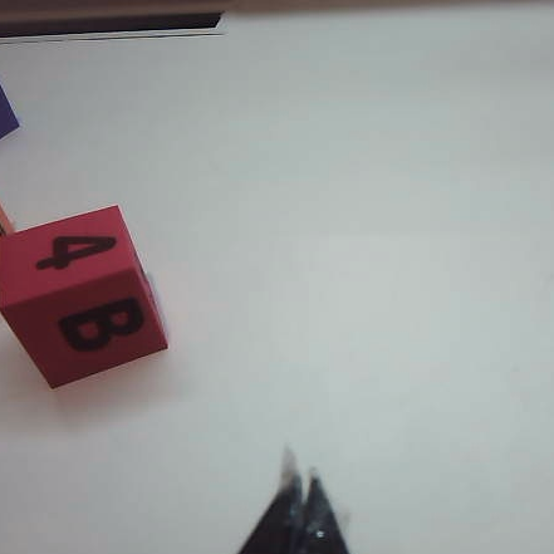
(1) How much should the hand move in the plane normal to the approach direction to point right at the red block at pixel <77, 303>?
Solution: 106 mm left, 51 mm down.
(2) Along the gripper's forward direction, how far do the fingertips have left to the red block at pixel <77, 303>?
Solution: 125 mm.
